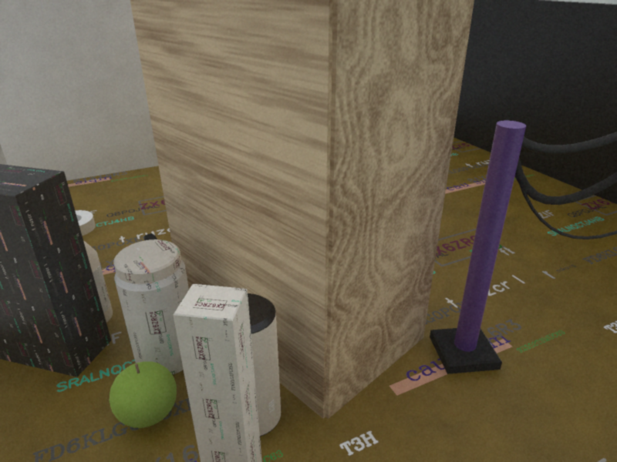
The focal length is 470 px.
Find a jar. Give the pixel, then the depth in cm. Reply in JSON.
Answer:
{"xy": [152, 299], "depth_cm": 45.0}

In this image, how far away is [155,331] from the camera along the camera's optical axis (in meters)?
0.469

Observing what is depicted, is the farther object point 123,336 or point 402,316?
point 123,336

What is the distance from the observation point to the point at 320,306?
39.4 centimetres

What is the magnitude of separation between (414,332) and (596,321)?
24.2cm

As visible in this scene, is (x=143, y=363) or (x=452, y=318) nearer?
(x=143, y=363)

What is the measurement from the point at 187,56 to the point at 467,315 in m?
0.376

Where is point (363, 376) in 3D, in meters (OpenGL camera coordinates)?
(0.057, -0.149, -0.479)

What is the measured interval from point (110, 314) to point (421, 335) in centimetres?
38.6

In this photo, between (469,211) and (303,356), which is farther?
(469,211)

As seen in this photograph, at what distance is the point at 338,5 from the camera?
27.9 centimetres

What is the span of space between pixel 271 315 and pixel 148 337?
158 millimetres

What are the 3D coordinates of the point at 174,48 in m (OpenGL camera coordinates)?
(-0.120, 0.163, -0.419)

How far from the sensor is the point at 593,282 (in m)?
0.654

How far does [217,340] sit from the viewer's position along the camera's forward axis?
11.70 inches

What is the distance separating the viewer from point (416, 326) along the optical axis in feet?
1.743

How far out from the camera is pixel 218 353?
0.303 metres

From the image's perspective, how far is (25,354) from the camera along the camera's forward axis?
0.511 metres
